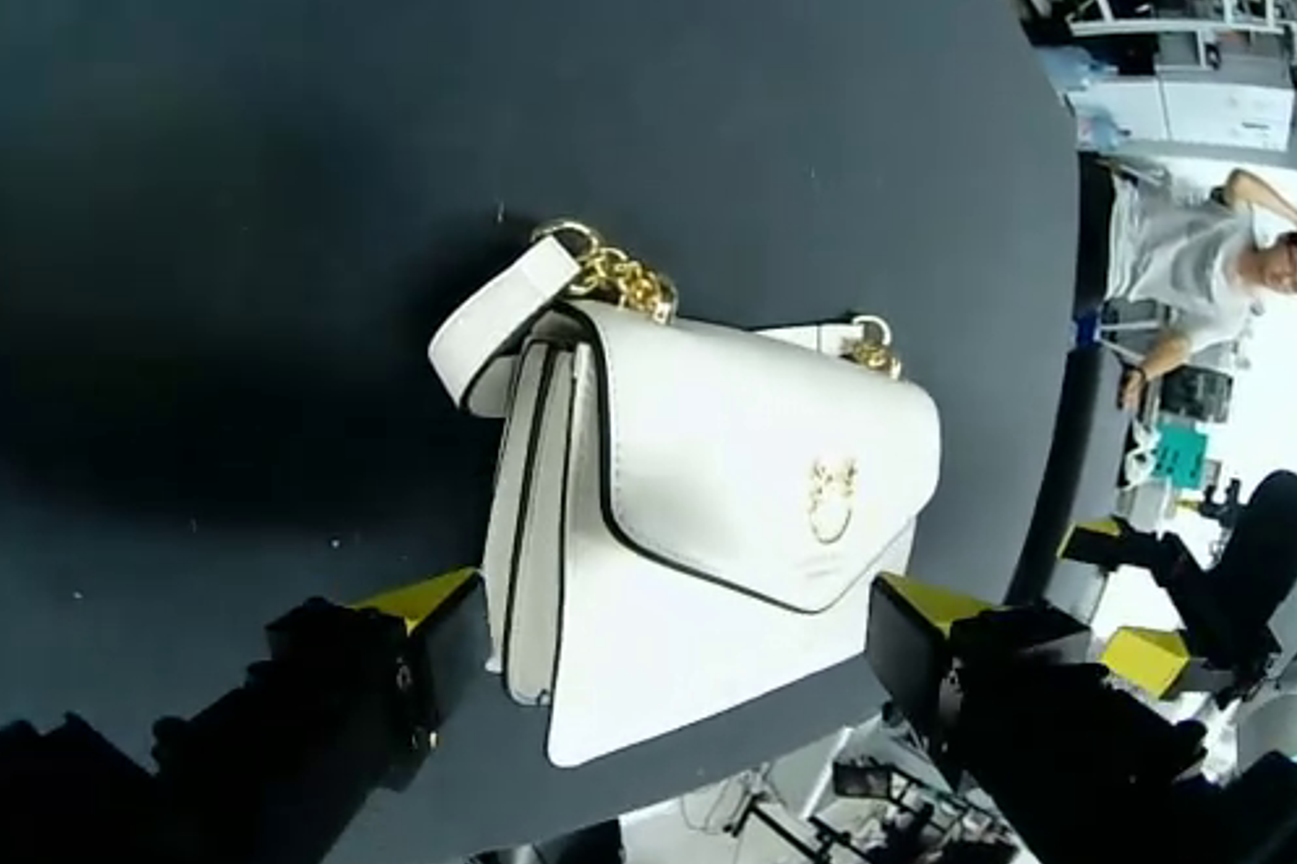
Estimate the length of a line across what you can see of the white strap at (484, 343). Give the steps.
Physical size ≈ 5.2 cm
Endpoints: (455, 400), (539, 241)
Size in pixels = sqrt((539 - 455)^2 + (400 - 241)^2) = 180 px
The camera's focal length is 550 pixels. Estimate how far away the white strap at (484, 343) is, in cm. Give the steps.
Depth = focal length * physical size / size in pixels = 550 * 5.2 / 180 = 15.9 cm
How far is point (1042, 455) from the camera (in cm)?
59.7
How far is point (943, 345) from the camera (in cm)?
36.0
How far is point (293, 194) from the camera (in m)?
0.126
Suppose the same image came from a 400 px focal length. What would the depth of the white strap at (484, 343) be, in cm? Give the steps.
Depth = focal length * physical size / size in pixels = 400 * 5.2 / 180 = 11.6 cm
